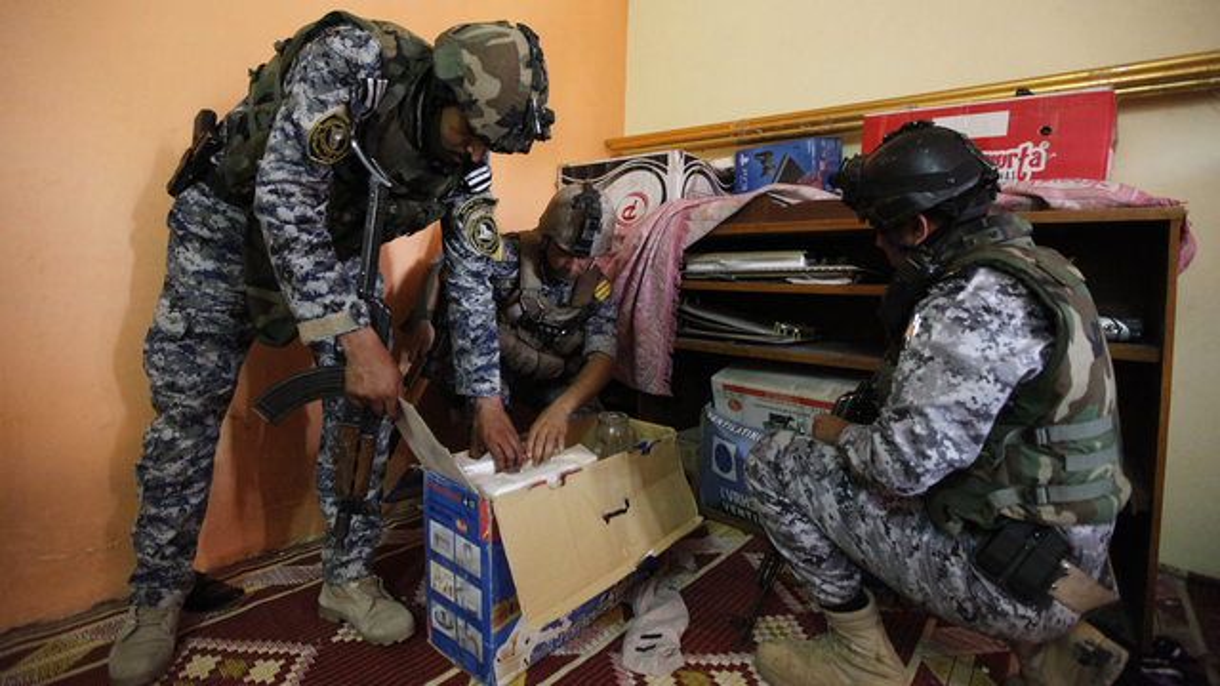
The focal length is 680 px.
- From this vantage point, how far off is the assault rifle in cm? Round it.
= 135
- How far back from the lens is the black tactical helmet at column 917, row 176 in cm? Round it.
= 122
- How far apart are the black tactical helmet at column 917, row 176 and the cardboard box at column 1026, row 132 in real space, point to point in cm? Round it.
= 76
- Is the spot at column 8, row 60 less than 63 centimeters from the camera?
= No.
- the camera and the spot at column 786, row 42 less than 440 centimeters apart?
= Yes.
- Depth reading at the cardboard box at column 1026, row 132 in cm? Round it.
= 173
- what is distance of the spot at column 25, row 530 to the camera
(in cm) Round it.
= 148
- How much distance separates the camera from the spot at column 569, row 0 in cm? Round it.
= 256
